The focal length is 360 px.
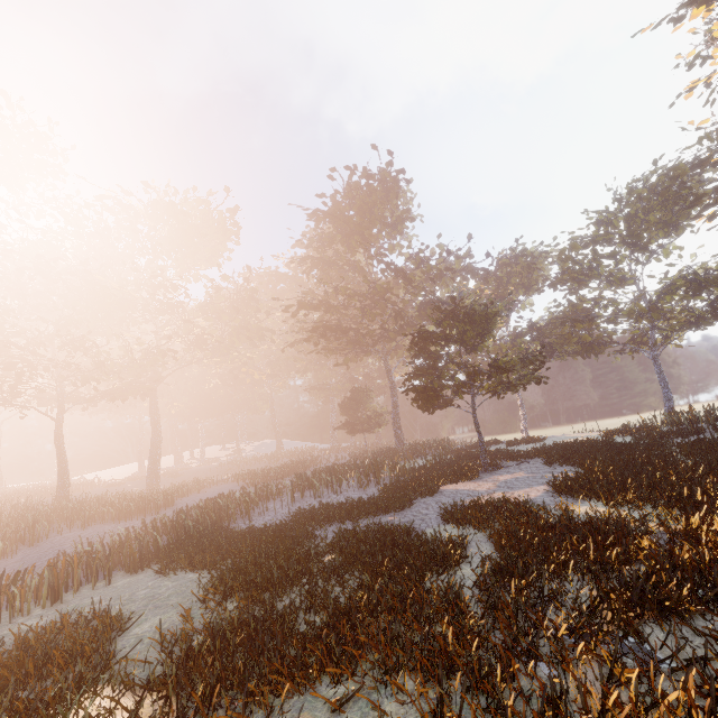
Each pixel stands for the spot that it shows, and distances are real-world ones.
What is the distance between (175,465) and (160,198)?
4357 centimetres

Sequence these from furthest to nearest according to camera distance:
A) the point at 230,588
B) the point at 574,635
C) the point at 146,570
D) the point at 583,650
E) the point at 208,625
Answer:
the point at 146,570
the point at 230,588
the point at 208,625
the point at 574,635
the point at 583,650

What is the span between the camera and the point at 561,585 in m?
5.97

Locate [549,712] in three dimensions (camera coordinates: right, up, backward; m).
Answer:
(1.81, -3.38, -3.43)

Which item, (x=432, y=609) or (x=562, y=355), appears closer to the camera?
(x=432, y=609)

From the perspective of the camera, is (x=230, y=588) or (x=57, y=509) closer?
(x=230, y=588)

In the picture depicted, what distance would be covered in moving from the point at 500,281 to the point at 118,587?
3813cm

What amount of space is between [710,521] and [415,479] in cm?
1241

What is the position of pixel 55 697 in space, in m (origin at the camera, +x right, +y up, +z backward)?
(-4.38, -4.88, -5.18)

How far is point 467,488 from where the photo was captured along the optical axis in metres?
14.6

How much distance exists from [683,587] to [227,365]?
178 feet

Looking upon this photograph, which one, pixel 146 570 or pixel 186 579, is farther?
pixel 146 570

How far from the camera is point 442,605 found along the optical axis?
225 inches

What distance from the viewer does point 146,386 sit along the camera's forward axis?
129 ft

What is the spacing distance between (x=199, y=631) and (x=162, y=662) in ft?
2.98

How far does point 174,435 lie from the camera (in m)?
63.7

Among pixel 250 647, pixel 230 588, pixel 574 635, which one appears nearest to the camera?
pixel 574 635

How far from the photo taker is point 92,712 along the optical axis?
193 inches

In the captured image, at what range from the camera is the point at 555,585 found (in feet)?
18.7

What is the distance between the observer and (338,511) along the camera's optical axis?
13273 millimetres

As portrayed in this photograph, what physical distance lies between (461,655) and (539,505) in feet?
20.3

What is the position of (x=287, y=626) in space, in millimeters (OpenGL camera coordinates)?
(-1181, -4434, -5949)

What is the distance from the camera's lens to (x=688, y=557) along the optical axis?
18.4ft
